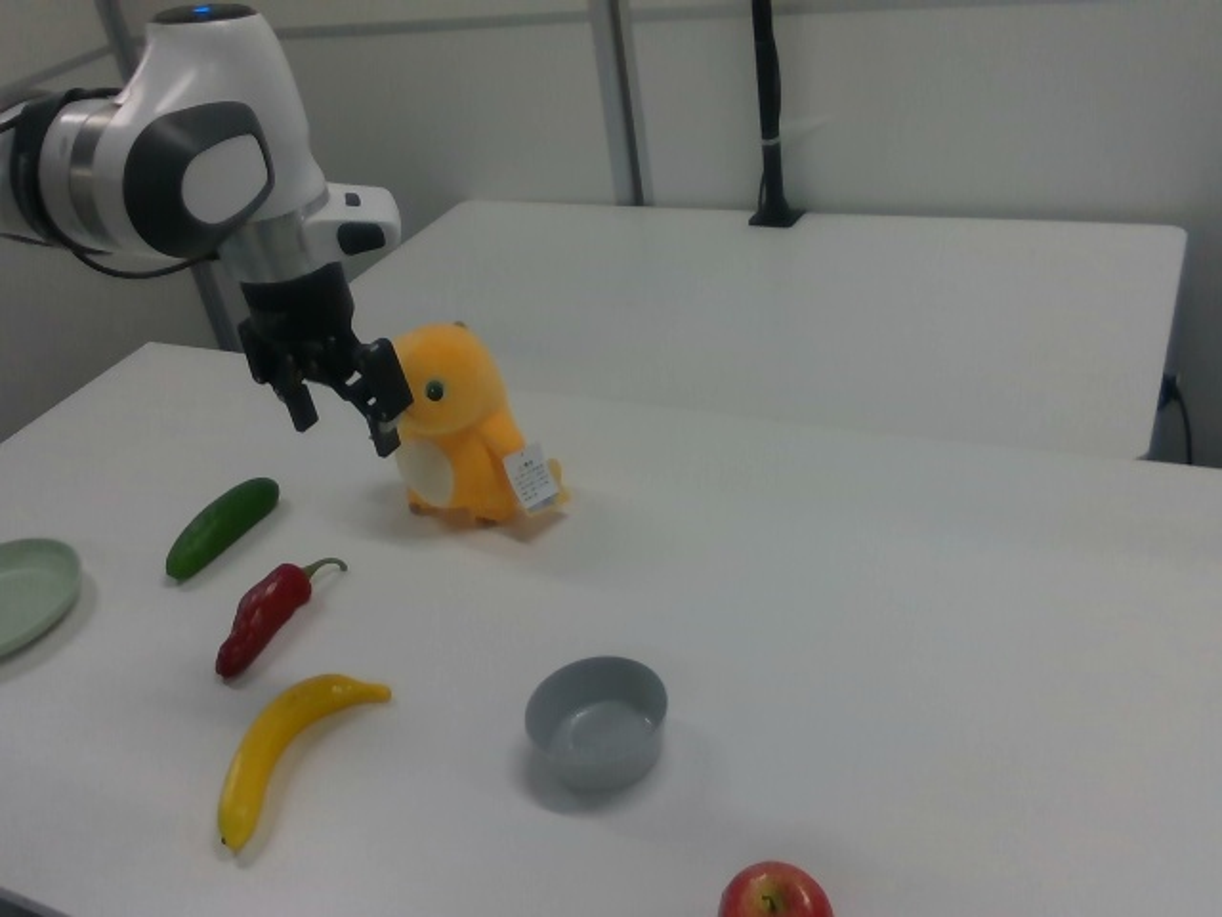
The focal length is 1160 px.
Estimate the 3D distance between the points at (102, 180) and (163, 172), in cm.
3.8
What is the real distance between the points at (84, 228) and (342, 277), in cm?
19.6
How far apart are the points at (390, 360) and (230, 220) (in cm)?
18.4
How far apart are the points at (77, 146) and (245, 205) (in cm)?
10.1
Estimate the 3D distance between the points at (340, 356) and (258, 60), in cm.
22.3
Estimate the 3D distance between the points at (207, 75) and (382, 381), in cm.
25.0
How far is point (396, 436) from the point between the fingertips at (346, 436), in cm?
5.8
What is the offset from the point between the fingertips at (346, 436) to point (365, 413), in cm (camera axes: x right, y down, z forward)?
2.8, -1.7, -5.8
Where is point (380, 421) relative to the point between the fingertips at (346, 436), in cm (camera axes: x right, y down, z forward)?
3.9, -1.1, -5.3
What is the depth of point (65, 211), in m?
0.717
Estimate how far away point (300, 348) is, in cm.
90.0
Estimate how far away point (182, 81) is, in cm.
71.5
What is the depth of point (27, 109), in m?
0.735
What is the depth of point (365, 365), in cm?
86.7
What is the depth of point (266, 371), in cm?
95.2
